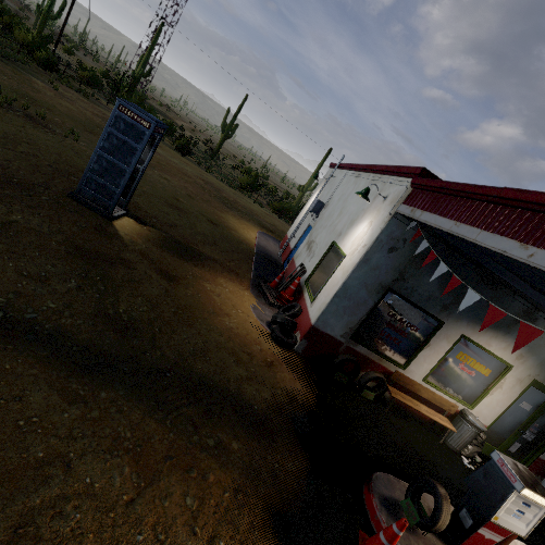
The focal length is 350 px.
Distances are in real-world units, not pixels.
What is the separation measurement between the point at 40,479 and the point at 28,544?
0.53 m

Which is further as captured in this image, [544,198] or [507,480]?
[507,480]

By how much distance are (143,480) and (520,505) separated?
16.5 feet

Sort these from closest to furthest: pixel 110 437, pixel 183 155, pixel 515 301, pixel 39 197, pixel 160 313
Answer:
pixel 110 437 → pixel 160 313 → pixel 39 197 → pixel 515 301 → pixel 183 155

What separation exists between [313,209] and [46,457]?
12066 millimetres

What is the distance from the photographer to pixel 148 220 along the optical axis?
34.5 feet

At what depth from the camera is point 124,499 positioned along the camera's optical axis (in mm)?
3382

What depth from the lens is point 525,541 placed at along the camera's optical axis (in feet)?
23.1

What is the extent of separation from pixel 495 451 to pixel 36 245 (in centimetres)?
817

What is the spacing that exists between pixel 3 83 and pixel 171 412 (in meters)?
17.4

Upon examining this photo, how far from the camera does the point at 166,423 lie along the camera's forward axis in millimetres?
4432

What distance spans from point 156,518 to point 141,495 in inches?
10.1

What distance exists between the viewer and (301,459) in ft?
17.7

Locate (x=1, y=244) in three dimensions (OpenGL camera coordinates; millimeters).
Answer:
(-4333, 454, -5575)

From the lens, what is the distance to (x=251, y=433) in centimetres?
521

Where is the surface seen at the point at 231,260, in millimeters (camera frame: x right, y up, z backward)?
(-1400, 410, -11820)

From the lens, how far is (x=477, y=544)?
512cm

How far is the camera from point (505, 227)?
4.36m

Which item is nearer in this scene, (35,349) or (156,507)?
(156,507)

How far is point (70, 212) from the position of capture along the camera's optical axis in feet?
26.1

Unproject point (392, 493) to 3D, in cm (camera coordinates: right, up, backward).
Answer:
(190, -350, -555)

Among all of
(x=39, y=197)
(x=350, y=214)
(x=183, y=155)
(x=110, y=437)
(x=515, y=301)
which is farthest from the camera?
(x=183, y=155)

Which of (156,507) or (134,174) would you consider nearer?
(156,507)
